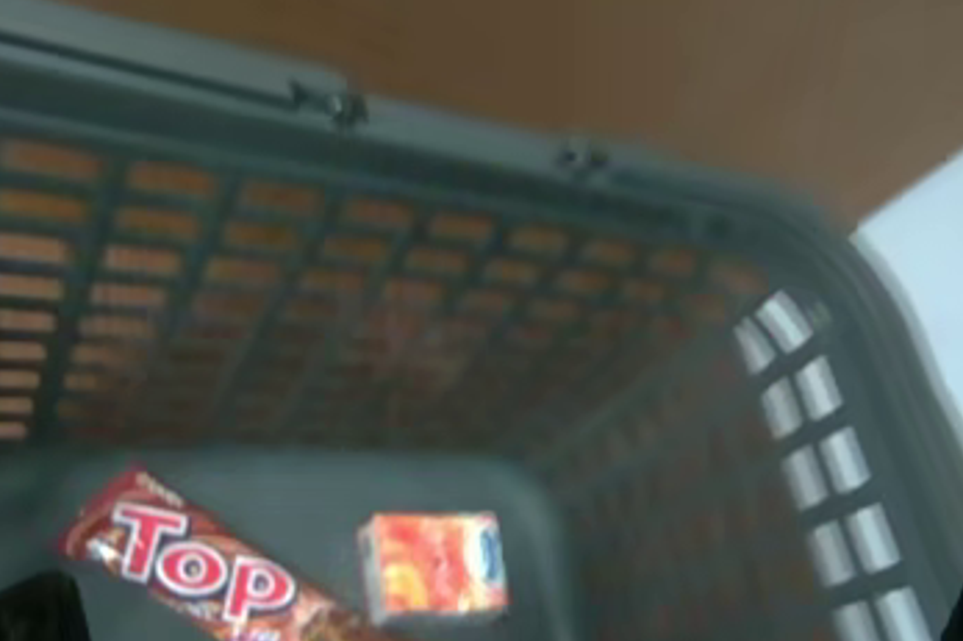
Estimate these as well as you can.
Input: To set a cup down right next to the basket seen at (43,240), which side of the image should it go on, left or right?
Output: Left
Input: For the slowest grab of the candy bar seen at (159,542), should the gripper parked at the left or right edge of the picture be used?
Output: Right
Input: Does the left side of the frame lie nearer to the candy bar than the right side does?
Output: Yes
